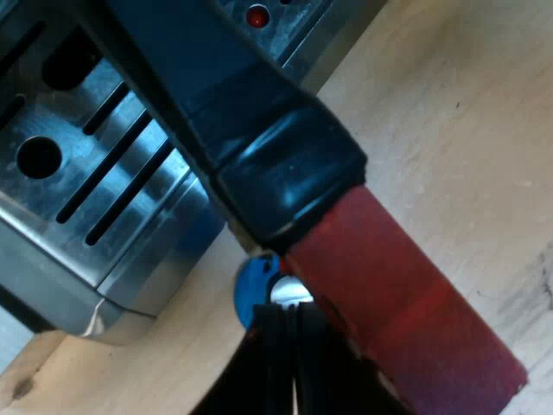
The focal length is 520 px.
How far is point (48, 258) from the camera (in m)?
0.218
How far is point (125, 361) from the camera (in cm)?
26.9
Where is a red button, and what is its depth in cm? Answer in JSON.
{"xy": [257, 15], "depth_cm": 23.9}
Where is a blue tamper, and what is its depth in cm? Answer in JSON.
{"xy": [254, 286], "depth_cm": 25.9}
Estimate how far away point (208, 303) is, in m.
0.276
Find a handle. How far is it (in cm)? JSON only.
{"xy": [277, 164], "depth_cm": 9.3}
